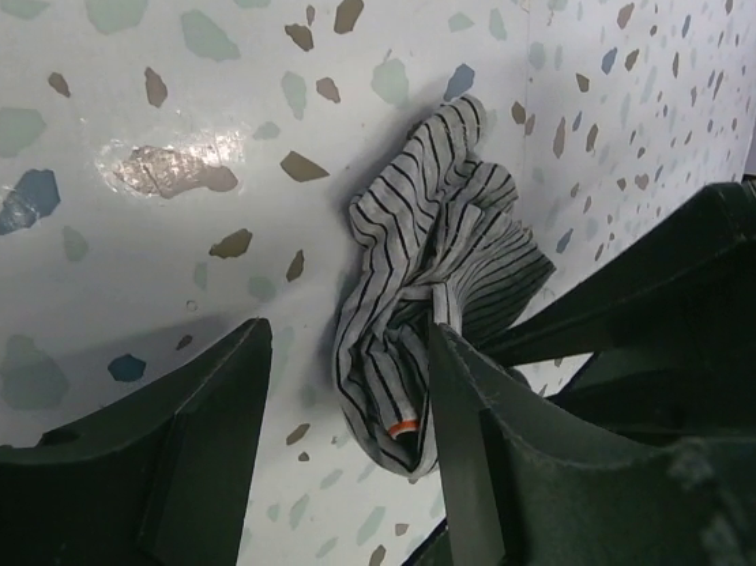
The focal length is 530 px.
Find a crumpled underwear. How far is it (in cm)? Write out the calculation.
Location: (429, 231)
Opposite edges: (343, 417), (497, 163)
Size in the image = √((497 - 343)² + (417 - 163)²) = 297 px
Real size ≈ 10.5 cm
Distance = focal length × real size / size in the image = 530 × 10.5 / 297 = 18.7 cm
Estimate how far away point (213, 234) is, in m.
0.14
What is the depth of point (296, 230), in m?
0.16
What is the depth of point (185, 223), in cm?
13.7
